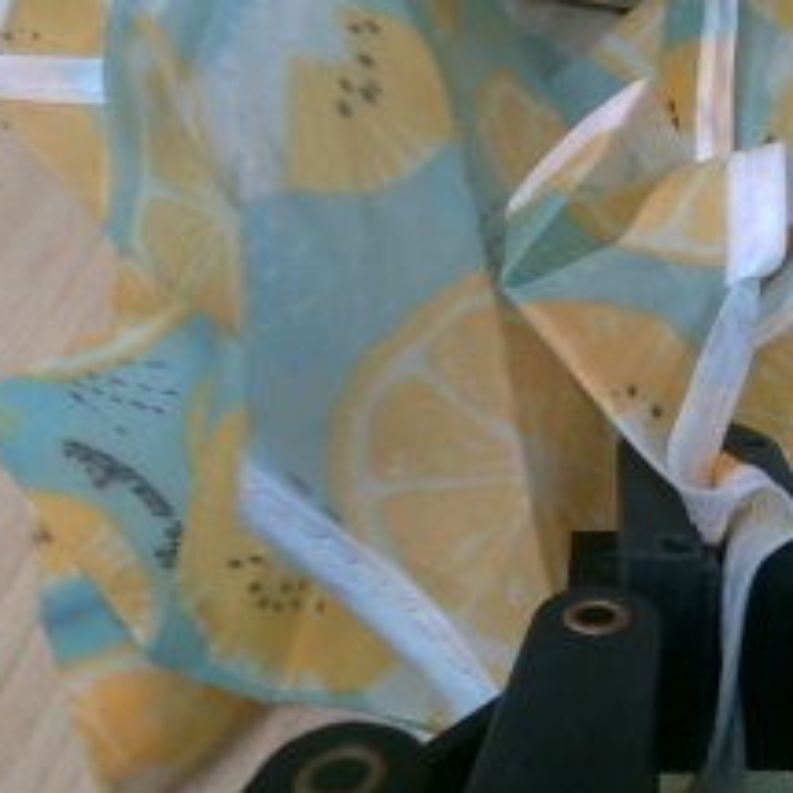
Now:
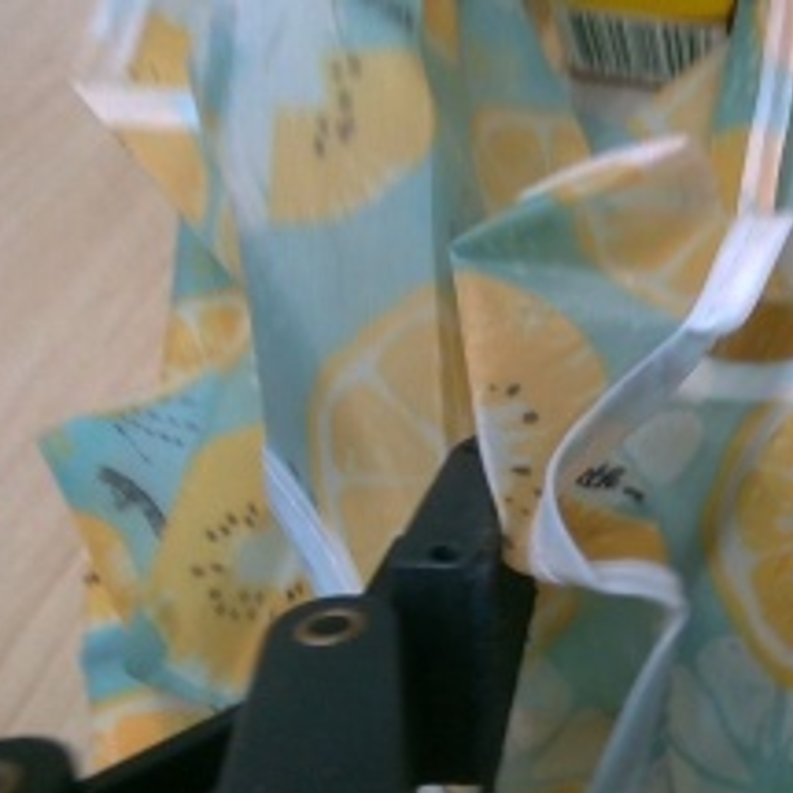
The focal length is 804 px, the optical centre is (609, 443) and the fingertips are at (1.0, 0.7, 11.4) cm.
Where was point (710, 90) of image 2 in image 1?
[663, 5]
